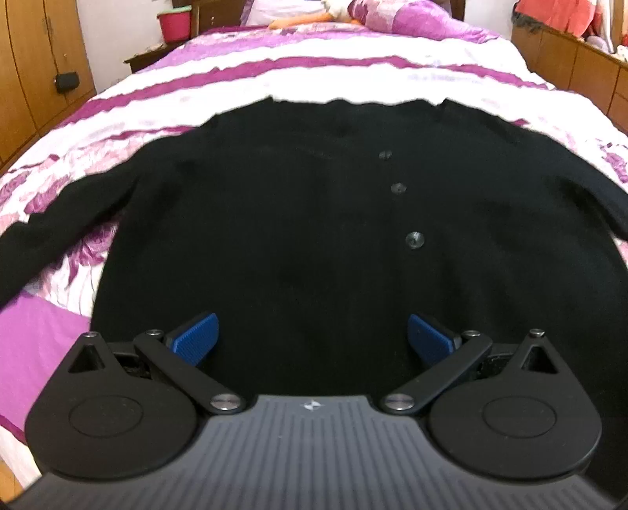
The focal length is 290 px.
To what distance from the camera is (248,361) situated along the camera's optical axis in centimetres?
14.0

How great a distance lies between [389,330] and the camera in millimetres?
147

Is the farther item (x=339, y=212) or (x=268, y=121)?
(x=268, y=121)

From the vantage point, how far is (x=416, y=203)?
20.8 cm

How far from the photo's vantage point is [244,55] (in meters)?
0.687

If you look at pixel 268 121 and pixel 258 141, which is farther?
pixel 268 121

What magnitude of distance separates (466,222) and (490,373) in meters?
0.139

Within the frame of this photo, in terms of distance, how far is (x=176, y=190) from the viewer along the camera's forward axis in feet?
0.724

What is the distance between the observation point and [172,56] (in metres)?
1.023

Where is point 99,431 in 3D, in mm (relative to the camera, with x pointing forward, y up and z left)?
(39, -39, 45)

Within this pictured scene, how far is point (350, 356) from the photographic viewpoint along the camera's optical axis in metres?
0.139

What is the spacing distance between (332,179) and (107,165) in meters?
0.283

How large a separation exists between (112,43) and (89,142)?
2304mm

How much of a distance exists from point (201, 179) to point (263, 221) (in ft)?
0.261

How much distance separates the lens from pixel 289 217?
0.204m

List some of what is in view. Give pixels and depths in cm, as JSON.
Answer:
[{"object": "black cardigan", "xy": [298, 204], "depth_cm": 21.2}, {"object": "bed", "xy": [314, 75], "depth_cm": 42.4}]

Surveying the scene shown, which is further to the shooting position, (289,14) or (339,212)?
(289,14)

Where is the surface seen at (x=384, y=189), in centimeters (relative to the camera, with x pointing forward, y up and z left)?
(21.9, 4.4, -5.4)
